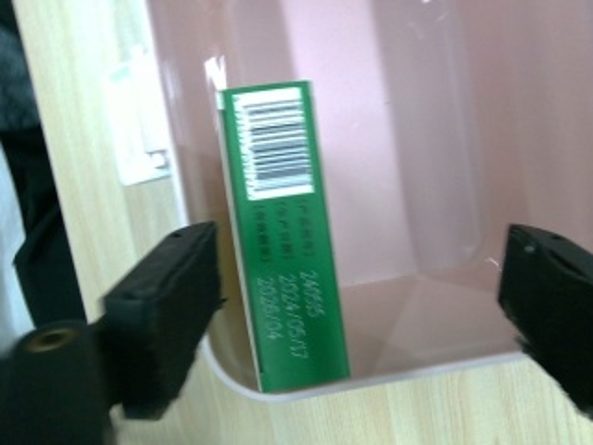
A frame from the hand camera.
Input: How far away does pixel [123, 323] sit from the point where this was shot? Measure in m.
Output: Around 0.067 m.
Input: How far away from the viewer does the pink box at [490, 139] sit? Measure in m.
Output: Around 0.249 m.
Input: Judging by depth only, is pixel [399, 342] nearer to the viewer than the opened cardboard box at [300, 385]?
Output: I can't spot any opened cardboard box.
